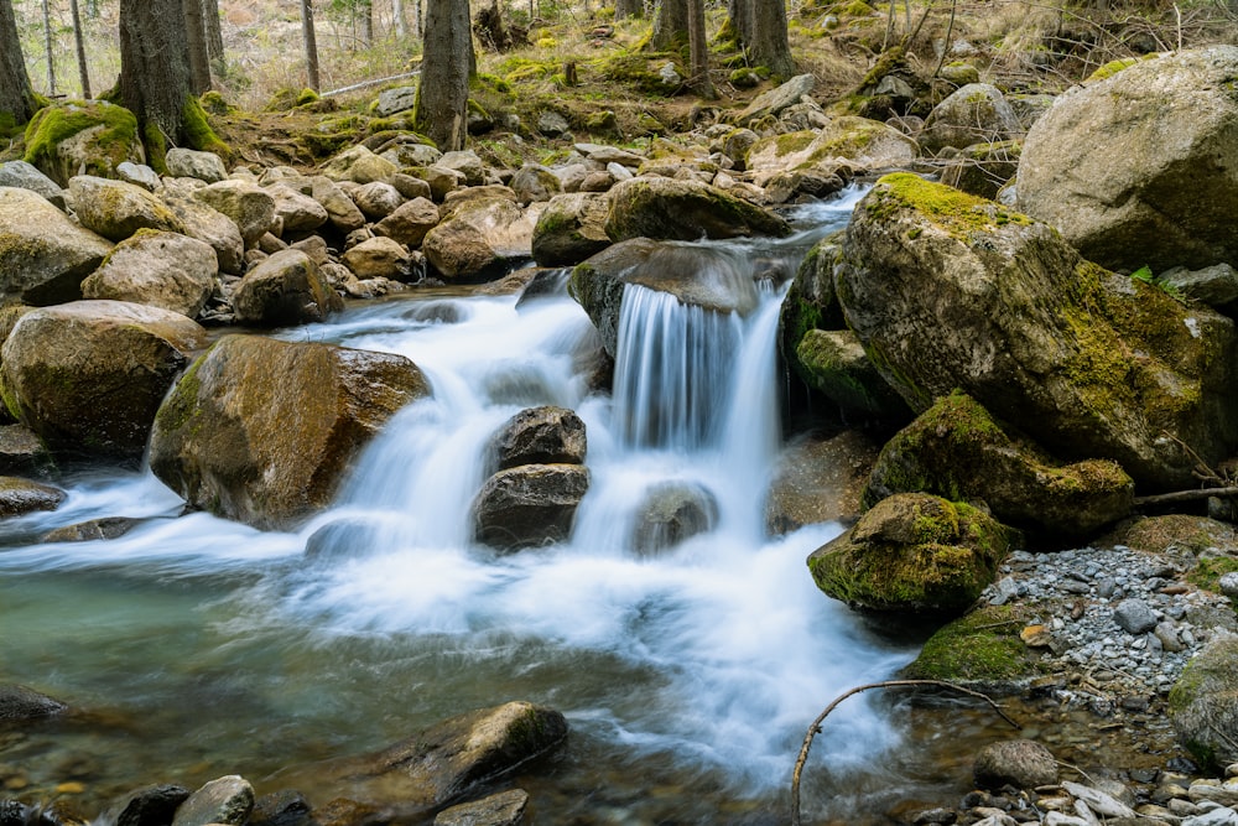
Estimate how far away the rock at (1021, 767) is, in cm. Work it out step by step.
Endpoints: (973, 765), (1058, 765)
Actual span ≈ 29.4 cm
Span in the image = 1058 - 973 = 85 px
Focal length ≈ 860 px
Depth = focal length × actual span / span in the image = 860 × 29.4 / 85 = 297.5 cm
